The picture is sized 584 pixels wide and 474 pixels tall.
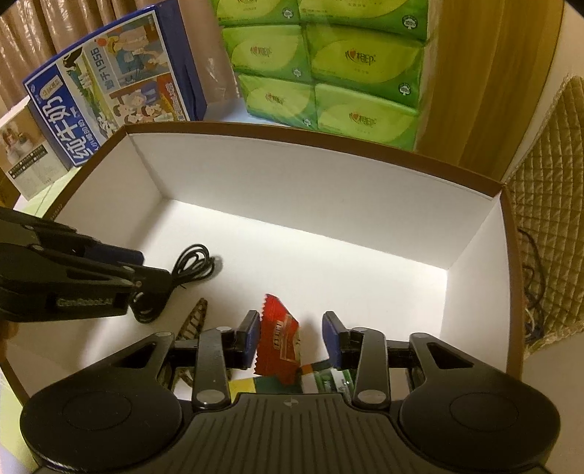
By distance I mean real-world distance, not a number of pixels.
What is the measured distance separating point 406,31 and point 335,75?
10.6 centimetres

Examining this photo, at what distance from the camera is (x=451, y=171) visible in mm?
154

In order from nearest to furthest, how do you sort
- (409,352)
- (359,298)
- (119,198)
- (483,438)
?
(483,438) < (409,352) < (359,298) < (119,198)

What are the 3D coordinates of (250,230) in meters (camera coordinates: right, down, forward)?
(-0.043, -0.007, 0.281)

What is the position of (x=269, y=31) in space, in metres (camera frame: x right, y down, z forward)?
(-0.027, -0.246, 0.259)

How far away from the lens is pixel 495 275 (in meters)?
0.13

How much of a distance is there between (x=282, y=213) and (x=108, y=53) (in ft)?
1.12

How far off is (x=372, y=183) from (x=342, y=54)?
0.549 ft

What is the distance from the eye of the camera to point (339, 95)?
0.965 feet

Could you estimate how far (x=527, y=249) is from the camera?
1.565 feet

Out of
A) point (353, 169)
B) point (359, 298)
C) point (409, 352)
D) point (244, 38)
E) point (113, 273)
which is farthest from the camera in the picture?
point (244, 38)

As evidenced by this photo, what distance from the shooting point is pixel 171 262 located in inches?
10.53

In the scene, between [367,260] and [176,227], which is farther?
[176,227]

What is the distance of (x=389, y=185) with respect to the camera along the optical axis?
0.18m

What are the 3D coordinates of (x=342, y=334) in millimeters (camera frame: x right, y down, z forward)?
(19, 37, 100)

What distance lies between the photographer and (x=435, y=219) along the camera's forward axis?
190mm

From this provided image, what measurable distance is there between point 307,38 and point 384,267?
0.26 meters

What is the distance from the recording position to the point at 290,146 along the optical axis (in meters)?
0.19

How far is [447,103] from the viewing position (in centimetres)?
47.0

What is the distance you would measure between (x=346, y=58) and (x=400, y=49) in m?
0.06

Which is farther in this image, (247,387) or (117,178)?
(117,178)

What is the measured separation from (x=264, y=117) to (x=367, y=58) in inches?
8.07
